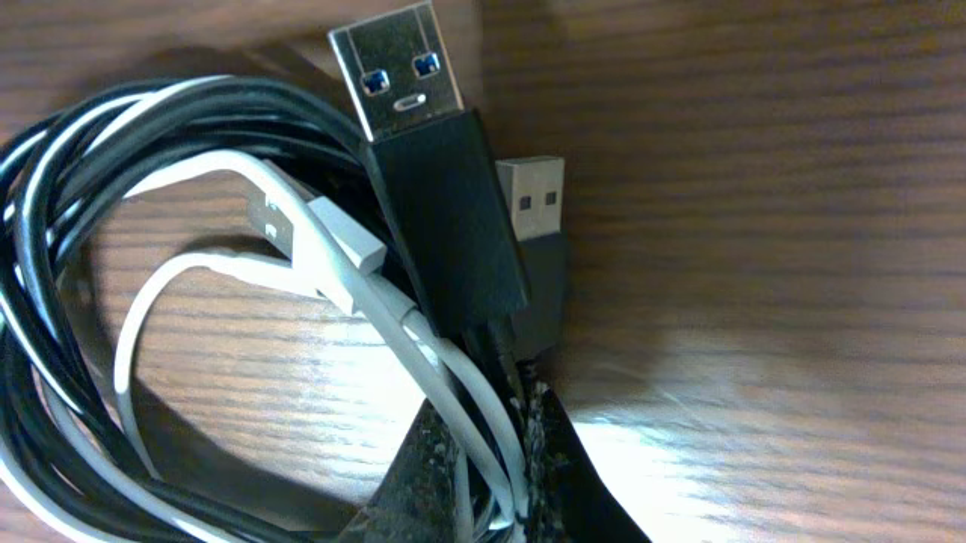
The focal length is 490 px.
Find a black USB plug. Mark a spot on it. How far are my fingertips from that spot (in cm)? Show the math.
Where the fingertips would meet: pixel (477, 449), depth ≈ 9.5 cm
Black USB plug: pixel (430, 168), depth ≈ 6.7 cm
Ahead = object depth - fingertip depth = 6.7 - 9.5 = -2.8 cm
Right of the fingertips ≈ -0.6 cm
Down from the fingertips ≈ -4.9 cm
Distance = √(ahead² + right² + down²) = √((-2.8)² + (-0.6)² + (-4.9)²) = 5.7 cm
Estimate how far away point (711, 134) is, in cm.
8.0
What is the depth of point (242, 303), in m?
0.106
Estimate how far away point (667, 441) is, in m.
0.096
